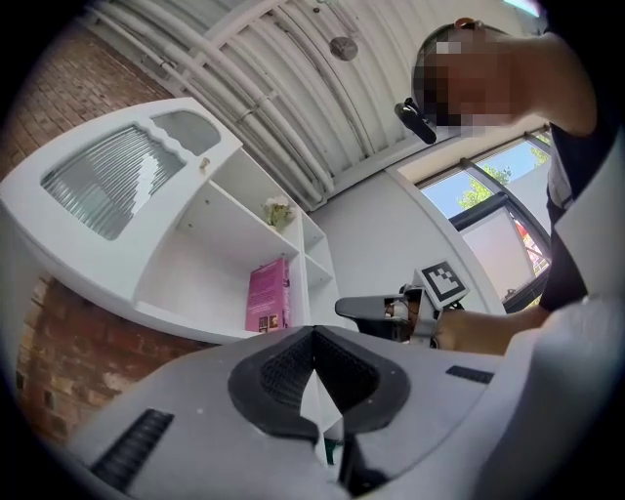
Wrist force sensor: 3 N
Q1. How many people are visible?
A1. One

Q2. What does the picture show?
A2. A fisheye view from a gripper shows a white cabinet with its door open, a person with a blurred face, and another gripper with a marker cube near the person's arm.

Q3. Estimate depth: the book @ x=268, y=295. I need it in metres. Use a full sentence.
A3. Looking through the camera, the book @ x=268, y=295 is about 0.45 m away.

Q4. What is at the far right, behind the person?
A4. A window

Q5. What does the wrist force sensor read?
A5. 3 N

